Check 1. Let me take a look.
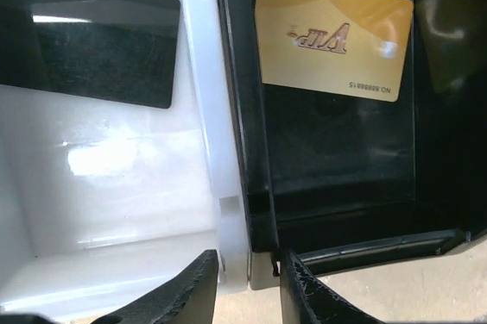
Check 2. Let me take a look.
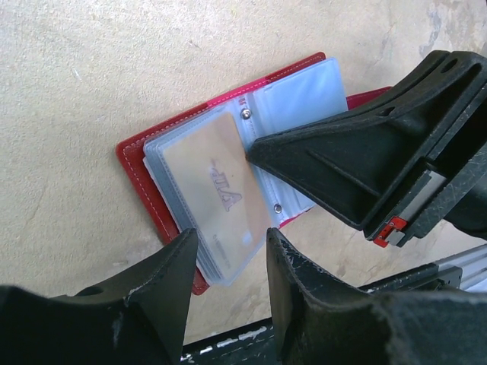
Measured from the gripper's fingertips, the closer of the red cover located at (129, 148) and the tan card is the tan card.
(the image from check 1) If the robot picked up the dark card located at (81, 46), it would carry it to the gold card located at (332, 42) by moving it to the right in the frame.
